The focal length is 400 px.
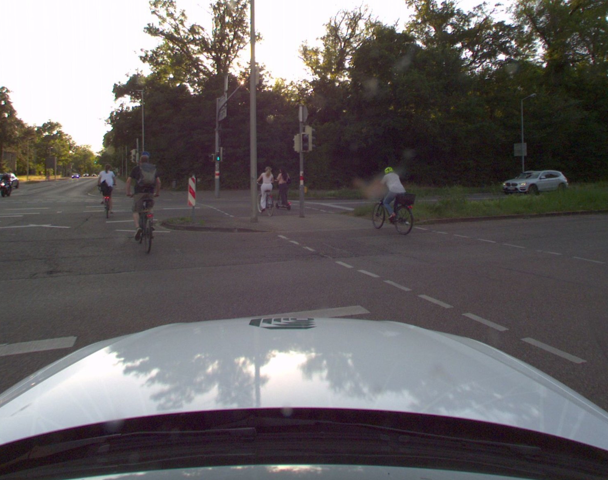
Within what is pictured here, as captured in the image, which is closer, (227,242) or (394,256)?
(394,256)

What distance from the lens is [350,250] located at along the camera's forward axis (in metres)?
8.00

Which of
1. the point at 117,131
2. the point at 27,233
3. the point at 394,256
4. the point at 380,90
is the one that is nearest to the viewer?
the point at 394,256

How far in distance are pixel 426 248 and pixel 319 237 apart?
2.40m

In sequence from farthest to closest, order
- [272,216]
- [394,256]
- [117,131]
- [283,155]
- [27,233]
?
[117,131] → [283,155] → [272,216] → [27,233] → [394,256]

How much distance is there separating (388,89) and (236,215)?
60.9 ft

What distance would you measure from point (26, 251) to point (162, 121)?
105 ft

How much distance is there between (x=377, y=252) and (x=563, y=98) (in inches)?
1597

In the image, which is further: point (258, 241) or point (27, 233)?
point (27, 233)

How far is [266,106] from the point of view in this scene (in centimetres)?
2900

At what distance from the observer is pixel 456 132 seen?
3041cm

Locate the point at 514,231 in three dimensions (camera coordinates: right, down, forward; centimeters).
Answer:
(542, -29, 1084)

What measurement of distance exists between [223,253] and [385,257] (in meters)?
2.97

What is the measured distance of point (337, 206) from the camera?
18.1 meters

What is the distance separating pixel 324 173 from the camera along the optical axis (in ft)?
102

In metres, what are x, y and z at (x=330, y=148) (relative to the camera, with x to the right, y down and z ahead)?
(2.11, -7.42, 31.82)

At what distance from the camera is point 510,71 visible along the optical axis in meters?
34.2

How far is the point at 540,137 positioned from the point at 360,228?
31819 mm

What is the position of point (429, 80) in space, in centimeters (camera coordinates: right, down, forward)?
(956, -1207, 2944)

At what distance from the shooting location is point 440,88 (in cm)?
2905

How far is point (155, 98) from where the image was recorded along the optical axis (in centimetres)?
2982

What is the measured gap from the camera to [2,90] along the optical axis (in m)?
67.0

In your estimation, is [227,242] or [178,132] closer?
[227,242]
